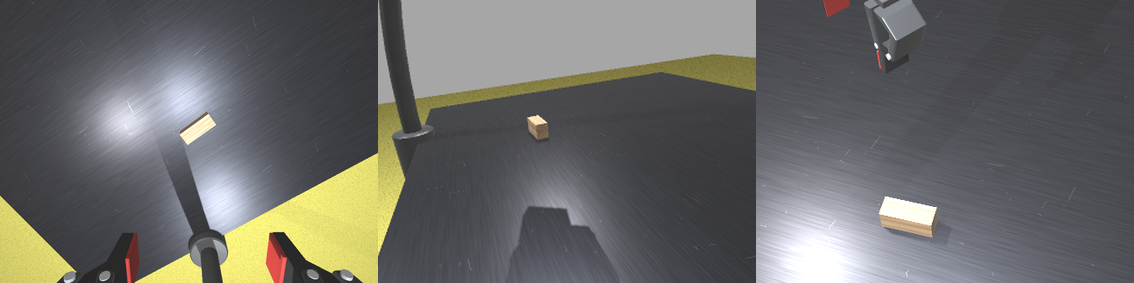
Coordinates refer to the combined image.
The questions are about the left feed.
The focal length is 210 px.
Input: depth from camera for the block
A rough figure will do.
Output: 0.40 m
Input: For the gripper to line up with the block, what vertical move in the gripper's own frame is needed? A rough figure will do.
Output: 0.01 m up
